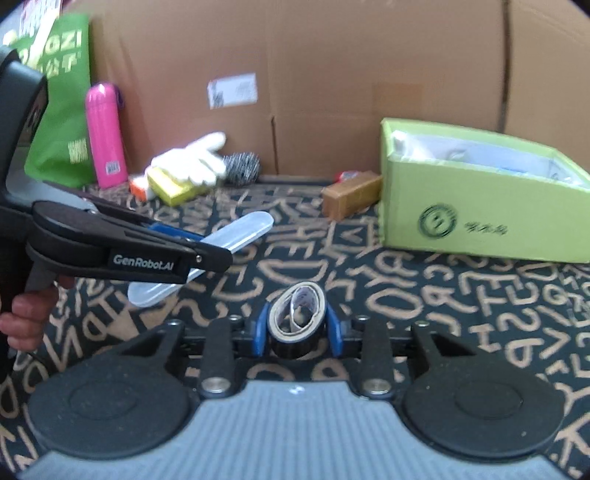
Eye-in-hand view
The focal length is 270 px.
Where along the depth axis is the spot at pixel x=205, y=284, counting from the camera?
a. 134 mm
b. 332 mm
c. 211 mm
c. 211 mm
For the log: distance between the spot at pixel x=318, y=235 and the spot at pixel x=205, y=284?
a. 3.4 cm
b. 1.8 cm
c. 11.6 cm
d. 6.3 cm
c. 11.6 cm
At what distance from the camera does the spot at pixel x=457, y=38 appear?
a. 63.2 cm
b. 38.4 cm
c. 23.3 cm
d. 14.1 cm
c. 23.3 cm
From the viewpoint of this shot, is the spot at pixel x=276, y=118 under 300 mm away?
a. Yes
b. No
b. No
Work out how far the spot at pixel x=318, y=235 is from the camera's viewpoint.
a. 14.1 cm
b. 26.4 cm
b. 26.4 cm
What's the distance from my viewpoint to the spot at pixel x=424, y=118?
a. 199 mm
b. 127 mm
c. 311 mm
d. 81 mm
c. 311 mm
